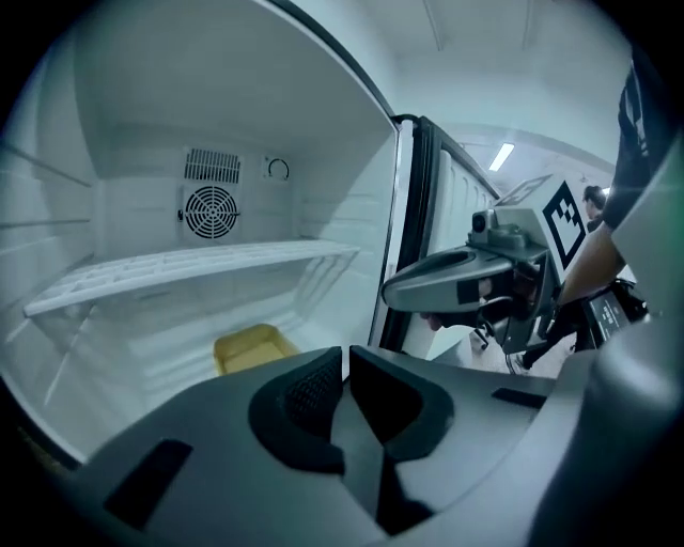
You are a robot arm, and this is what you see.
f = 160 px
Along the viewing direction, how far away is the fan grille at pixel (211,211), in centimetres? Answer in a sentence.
In camera coordinates, the fan grille at pixel (211,211) has a depth of 19.8cm.

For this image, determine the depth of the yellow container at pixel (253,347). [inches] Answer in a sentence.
The range from the camera to the yellow container at pixel (253,347) is 10.9in.

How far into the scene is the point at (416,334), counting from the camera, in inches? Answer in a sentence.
Along the camera's viewing axis, the point at (416,334) is 10.6in out.

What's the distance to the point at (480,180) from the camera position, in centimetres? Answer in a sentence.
The point at (480,180) has a depth from the camera of 27.8cm.

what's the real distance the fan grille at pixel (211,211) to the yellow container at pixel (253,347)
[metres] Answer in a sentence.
Taking depth into account, the fan grille at pixel (211,211) and the yellow container at pixel (253,347) are 0.258m apart.

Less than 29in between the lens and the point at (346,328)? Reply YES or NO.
YES

